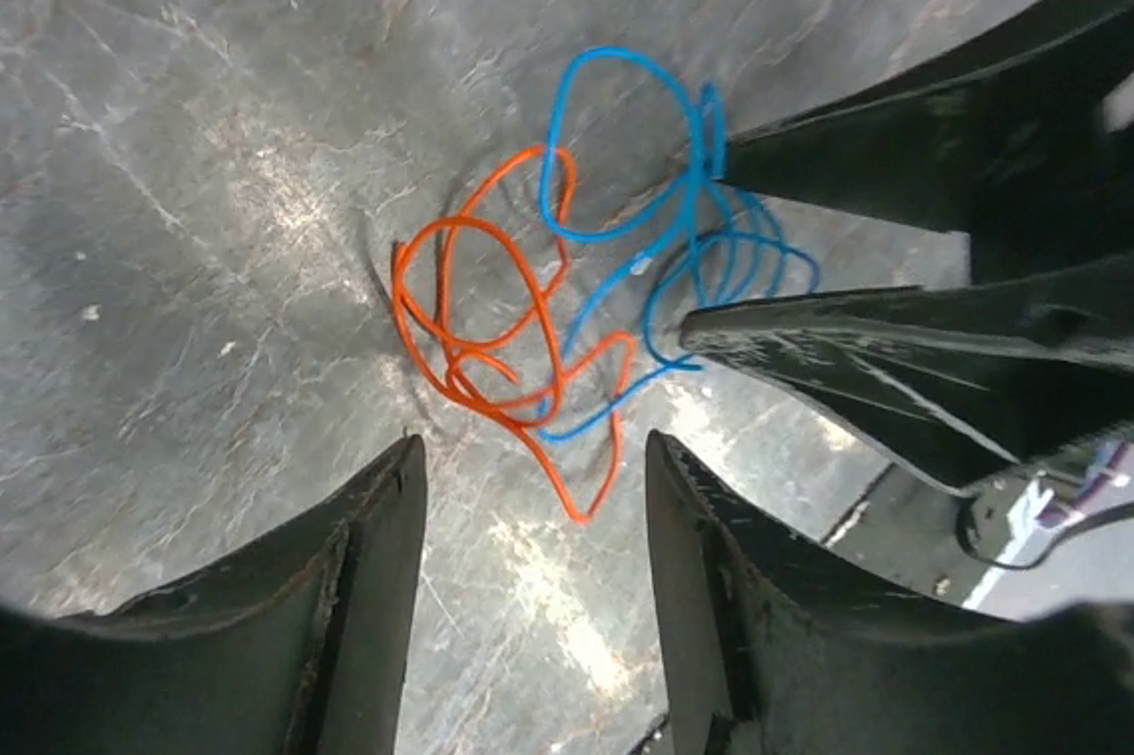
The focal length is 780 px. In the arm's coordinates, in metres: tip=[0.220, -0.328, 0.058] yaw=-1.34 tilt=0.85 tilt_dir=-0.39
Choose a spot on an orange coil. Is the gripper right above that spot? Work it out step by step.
Orange coil: at (455, 385)
Going straight down, the gripper lands at: (419, 401)
Gap right in the picture: about 0.010 m
Gap up in the picture: about 0.003 m
Picture right, in the arm's axes = (cos(yaw), sin(yaw)) = (cos(-1.34), sin(-1.34)) = (0.229, -0.973)
Picture up, in the arm's axes = (-sin(yaw), cos(yaw)) = (0.973, 0.229)
Move = gap right * picture right + gap up * picture up = 0.010 * (0.229, -0.973) + 0.003 * (0.973, 0.229) = (0.005, -0.009) m
New position = tip + move = (0.220, -0.328) + (0.005, -0.009) = (0.225, -0.337) m
Length of the move = sqrt(0.005^2 + (-0.009)^2) = 0.010 m
Lined up (within 0.02 m)? 0.010 < 0.02, so yes
